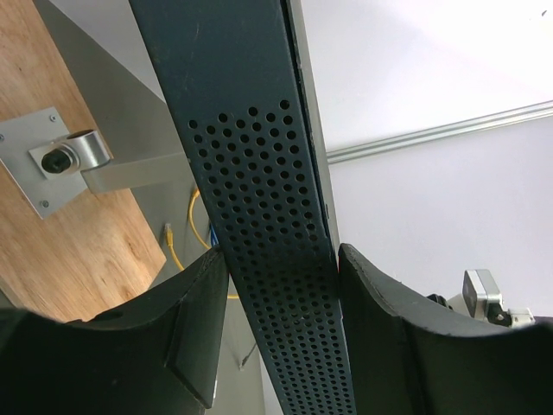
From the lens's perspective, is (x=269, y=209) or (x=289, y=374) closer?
(x=269, y=209)

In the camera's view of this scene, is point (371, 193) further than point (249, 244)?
Yes

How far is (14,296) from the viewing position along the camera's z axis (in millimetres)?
312

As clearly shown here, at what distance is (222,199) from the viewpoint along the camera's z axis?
0.120m

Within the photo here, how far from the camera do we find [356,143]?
0.994 metres

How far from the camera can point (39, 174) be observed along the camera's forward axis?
1.169ft

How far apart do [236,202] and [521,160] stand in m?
1.035

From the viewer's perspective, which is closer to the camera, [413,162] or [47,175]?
[47,175]

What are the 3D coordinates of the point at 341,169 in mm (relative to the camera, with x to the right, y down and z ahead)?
(183, -118, 1018)

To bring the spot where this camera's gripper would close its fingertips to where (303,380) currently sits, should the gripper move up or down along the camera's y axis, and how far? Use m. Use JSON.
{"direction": "down", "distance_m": 0.066}

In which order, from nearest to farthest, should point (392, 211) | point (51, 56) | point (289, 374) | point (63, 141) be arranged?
point (289, 374) < point (63, 141) < point (51, 56) < point (392, 211)

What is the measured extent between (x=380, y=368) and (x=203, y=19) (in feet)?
0.327

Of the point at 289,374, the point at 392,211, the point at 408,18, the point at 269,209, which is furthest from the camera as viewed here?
the point at 392,211

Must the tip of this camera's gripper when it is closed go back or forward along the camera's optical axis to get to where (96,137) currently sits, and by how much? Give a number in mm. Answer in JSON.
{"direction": "forward", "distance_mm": 203}

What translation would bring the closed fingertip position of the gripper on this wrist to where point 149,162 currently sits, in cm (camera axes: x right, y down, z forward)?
(-13.7, -6.6, 19.8)

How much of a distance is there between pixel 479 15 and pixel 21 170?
28.14 inches

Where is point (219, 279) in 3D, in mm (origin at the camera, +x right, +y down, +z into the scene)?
(-22, 25, 120)

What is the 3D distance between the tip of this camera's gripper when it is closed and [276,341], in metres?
0.041

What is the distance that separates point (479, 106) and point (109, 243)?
3.009ft

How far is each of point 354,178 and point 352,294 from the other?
0.921 meters

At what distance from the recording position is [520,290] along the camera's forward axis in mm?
832

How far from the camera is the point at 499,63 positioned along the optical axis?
2.338 ft

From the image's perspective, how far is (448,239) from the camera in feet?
2.957

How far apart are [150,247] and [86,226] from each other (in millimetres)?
126

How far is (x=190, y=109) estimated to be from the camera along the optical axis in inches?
4.11

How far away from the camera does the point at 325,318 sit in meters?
0.143

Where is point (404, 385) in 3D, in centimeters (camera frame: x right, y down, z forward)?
(2.4, 3.4, 6.4)
